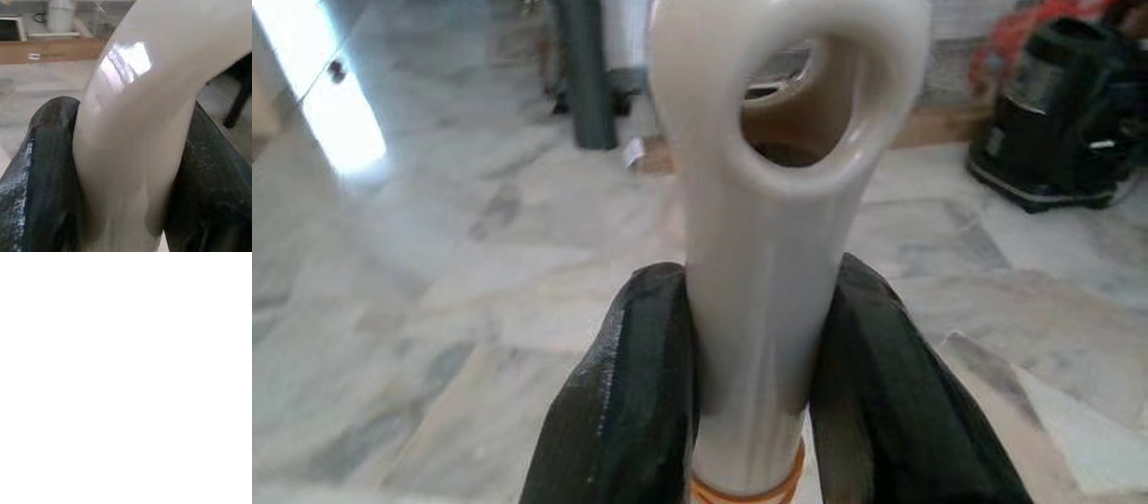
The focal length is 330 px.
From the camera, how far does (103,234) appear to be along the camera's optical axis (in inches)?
2.97

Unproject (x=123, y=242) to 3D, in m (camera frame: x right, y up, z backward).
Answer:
(-0.001, -0.027, -0.077)

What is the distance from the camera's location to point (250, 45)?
0.083 metres

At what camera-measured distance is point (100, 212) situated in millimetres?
70

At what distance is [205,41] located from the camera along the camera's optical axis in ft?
0.272

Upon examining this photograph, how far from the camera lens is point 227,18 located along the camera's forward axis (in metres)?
0.079

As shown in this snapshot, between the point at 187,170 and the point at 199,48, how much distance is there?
0.032 m

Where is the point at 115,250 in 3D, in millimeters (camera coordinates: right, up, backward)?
(-3, -29, -79)

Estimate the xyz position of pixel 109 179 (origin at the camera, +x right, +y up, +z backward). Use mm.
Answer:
(-3, -10, -65)

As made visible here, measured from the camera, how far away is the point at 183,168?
71 millimetres

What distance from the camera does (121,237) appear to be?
7.6 centimetres

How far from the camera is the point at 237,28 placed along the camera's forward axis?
0.080 metres

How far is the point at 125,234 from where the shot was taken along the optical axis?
0.075 meters
